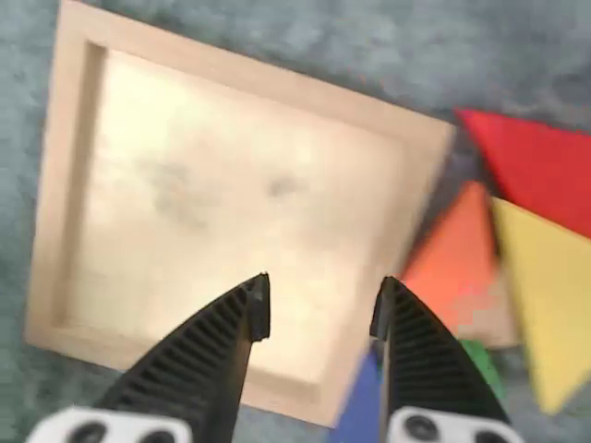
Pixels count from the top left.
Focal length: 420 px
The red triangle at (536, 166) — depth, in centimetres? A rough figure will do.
14 cm
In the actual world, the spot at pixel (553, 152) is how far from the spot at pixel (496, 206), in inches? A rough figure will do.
1 in
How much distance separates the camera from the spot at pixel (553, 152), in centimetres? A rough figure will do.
14 cm
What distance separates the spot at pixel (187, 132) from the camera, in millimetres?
148 mm
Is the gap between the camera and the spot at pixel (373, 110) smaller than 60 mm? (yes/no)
no
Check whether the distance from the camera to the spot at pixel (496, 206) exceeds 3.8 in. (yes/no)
yes
